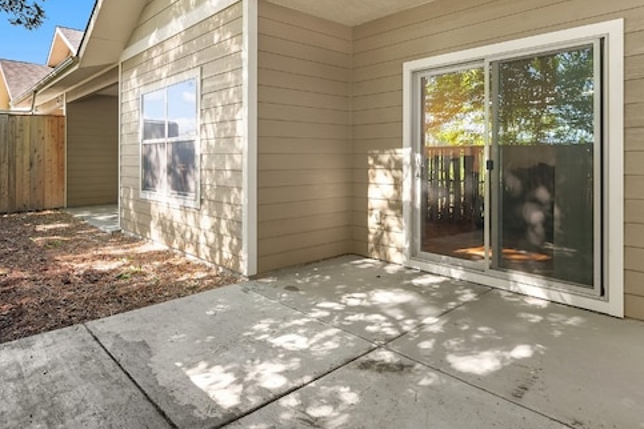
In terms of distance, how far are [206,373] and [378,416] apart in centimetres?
102

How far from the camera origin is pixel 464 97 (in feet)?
14.0

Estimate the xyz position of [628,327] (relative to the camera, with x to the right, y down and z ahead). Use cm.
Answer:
(222, 81, 315)

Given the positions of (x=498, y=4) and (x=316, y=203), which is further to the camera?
(x=316, y=203)

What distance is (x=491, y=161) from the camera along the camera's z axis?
3993mm

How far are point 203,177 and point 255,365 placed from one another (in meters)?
3.01

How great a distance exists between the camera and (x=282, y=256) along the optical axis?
472 centimetres

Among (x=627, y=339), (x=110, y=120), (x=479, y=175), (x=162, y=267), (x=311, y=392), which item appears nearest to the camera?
(x=311, y=392)

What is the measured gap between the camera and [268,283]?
4.26 m

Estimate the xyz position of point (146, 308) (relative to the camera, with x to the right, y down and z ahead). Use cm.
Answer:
(-148, 79, 355)

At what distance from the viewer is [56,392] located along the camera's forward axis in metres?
2.22

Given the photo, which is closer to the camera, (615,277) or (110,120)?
(615,277)

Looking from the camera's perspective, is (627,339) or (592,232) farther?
(592,232)

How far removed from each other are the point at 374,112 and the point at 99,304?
352 cm

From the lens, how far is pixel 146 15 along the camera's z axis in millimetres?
6262

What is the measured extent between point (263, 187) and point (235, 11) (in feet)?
6.24

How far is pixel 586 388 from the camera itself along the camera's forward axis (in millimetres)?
2305

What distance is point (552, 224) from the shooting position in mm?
3681

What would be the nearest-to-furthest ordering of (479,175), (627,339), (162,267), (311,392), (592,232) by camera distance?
1. (311,392)
2. (627,339)
3. (592,232)
4. (479,175)
5. (162,267)

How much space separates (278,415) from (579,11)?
3.72 m

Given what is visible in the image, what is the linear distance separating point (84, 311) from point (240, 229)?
5.27ft

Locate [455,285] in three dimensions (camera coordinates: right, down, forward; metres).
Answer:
(1.29, 0.69, 4.16)

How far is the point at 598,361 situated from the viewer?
8.57ft
